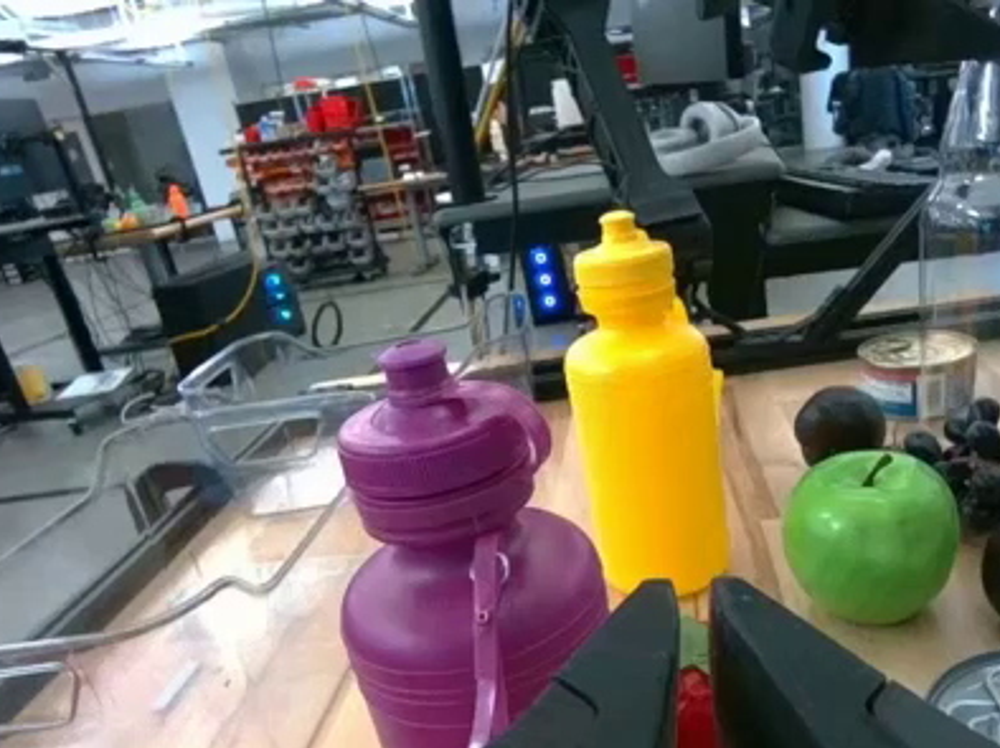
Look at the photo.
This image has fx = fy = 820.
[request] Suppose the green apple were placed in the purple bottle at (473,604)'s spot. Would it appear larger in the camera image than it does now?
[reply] yes
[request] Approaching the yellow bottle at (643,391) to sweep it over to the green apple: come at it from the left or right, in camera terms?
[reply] left
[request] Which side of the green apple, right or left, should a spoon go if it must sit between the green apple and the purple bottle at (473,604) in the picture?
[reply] left
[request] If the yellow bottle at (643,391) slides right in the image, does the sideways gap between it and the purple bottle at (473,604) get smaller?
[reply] no
